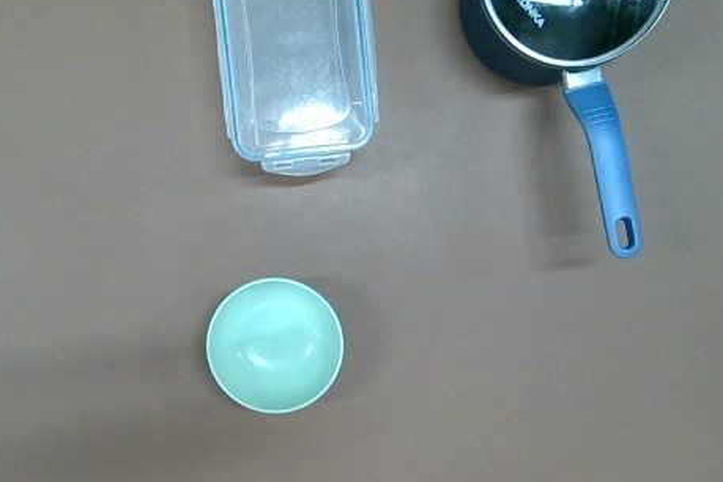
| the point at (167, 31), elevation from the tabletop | 0 mm |
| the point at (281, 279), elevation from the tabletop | 20 mm |
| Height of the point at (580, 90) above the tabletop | 75 mm |
